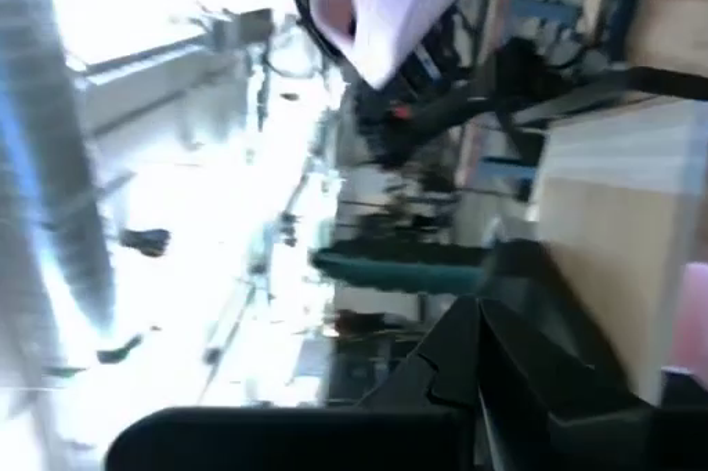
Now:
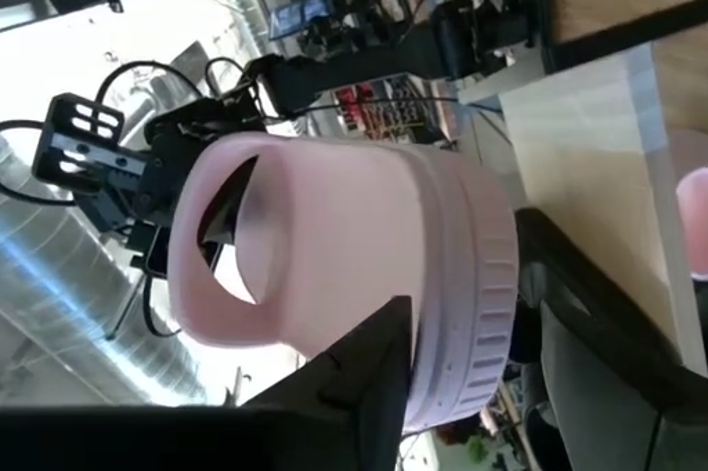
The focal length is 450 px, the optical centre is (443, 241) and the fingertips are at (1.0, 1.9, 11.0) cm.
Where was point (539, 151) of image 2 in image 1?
[569, 187]
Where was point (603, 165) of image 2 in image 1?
[631, 202]
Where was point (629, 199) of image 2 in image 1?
[644, 237]
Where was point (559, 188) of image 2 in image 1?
[574, 231]
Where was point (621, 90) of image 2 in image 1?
[681, 134]
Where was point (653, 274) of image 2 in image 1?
[641, 305]
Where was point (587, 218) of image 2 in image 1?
[591, 255]
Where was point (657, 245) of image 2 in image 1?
[656, 280]
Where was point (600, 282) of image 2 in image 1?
[580, 313]
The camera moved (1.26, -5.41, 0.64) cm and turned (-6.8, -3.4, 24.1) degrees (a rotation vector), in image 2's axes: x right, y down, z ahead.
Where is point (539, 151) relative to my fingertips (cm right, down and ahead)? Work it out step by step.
In image 1: (569, 187)
Lens distortion: small
Corrected for the turn = (569, 187) rotated by (6.8, 3.4, -24.1) degrees = (555, 77)
Shift in y = 77 - 151 = -74 px
Pixels from centre = 77 - 241 = -164 px
Depth = (focal length * move down - pixels from centre * move ahead) / shift = (450 * (-5.41) - (-164) * 0.64) / (-74) = (-2434.5 - (-104.96)) / (-74) = -2329.54 / (-74) = 31.5 cm
Right of the camera = (x - centre x) * depth / focal length = (539 - 443) * 31.5 / 450 = 6.7 cm
Down from the camera = (y - centre y) * depth / focal length = (151 - 241) * 31.5 / 450 = -6.3 cm
From the fingertips = (right, down, depth) - fingertips = (6.7, -6.3, 31.5) - (1.0, 1.9, 11.0) = (5.7, -8.2, 20.5) cm
Between the fingers? no
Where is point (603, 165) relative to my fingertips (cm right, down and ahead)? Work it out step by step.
In image 1: (631, 202)
Lens distortion: small
Corrected for the turn = (631, 202) rotated by (6.8, 3.4, -24.1) degrees = (622, 63)
Shift in y = 63 - 165 = -102 px
Pixels from centre = 63 - 241 = -178 px
Depth = (focal length * move down - pixels from centre * move ahead) / shift = (450 * (-5.41) - (-178) * 0.64) / (-102) = (-2434.5 - (-113.92)) / (-102) = -2320.58 / (-102) = 22.8 cm
Right of the camera = (x - centre x) * depth / focal length = (603 - 443) * 22.8 / 450 = 8.1 cm
Down from the camera = (y - centre y) * depth / focal length = (165 - 241) * 22.8 / 450 = -3.9 cm
From the fingertips = (right, down, depth) - fingertips = (8.1, -3.9, 22.8) - (1.0, 1.9, 11.0) = (7.1, -5.8, 11.8) cm
Between the fingers? no
